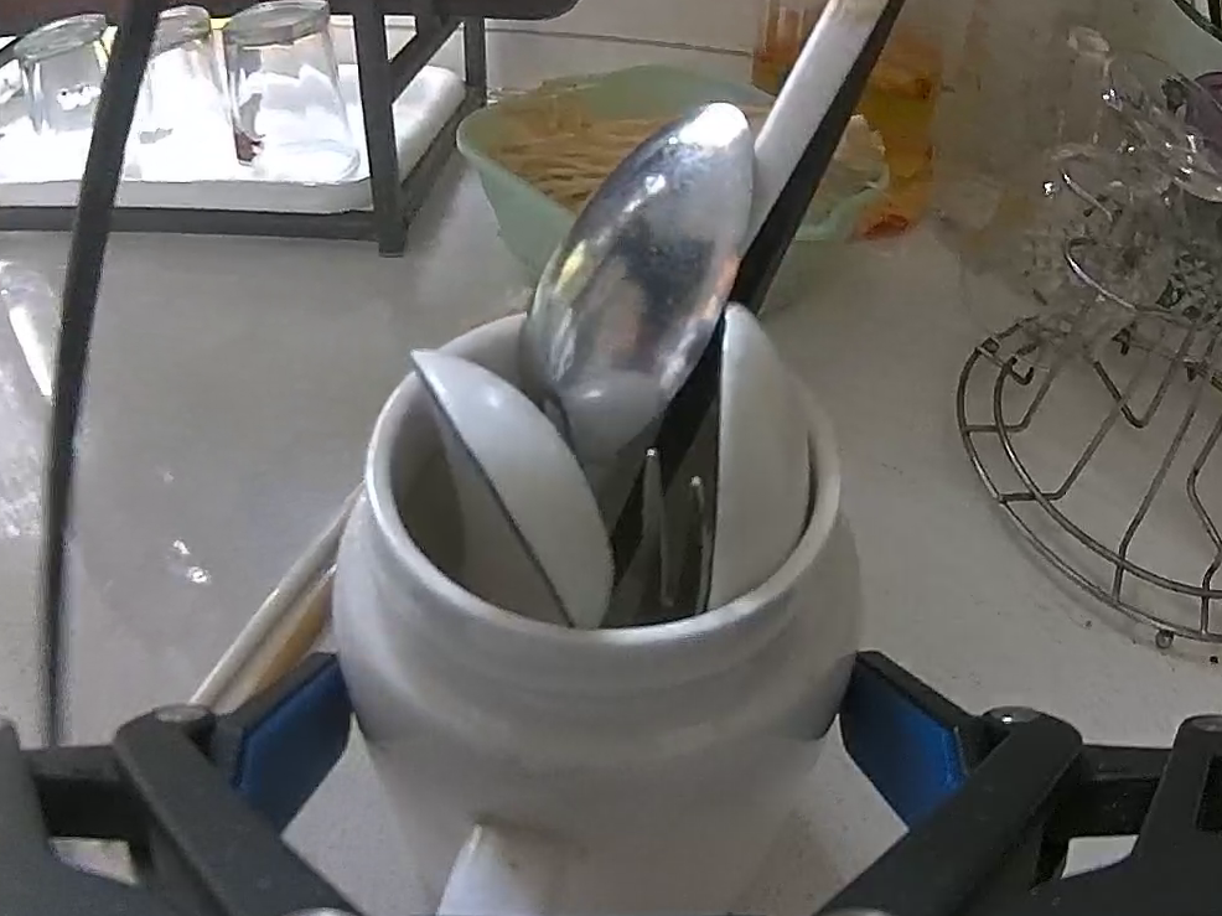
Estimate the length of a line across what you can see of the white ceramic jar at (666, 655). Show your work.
Actual span ~ 6.3 cm
Edge pixels: (338, 642), (851, 663)
Span in the image = sqrt((851 - 338)**2 + (663 - 642)**2) = 513 px
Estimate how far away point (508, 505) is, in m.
0.103
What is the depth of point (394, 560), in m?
0.097
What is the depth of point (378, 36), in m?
0.320
